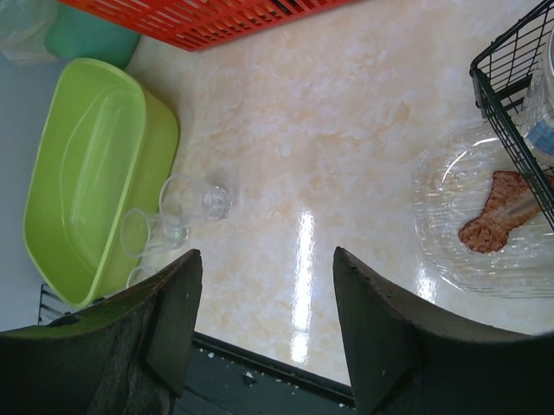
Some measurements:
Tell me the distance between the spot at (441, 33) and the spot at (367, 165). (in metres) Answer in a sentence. That's roughly 0.138 metres.
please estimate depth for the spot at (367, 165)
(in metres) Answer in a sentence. The camera is 0.345 metres from the spot at (367, 165).
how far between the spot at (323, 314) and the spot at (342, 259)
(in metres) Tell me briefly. Around 0.249 metres.
